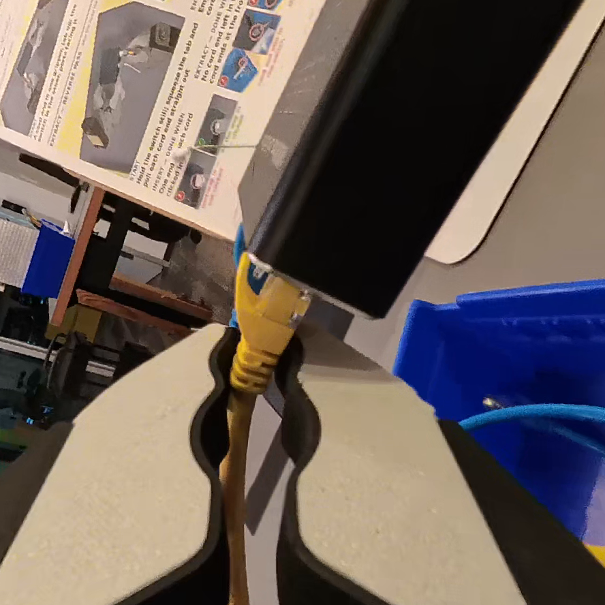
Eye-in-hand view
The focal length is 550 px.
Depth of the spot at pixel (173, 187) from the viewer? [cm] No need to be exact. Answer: 43 cm.
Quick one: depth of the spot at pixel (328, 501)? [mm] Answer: 76 mm.
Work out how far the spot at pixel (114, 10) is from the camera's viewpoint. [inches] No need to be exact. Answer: 18 in.
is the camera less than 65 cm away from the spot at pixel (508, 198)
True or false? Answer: True.
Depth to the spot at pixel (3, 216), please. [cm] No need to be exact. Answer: 374 cm.
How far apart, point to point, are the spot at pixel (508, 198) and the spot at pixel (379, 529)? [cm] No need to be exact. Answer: 42 cm.
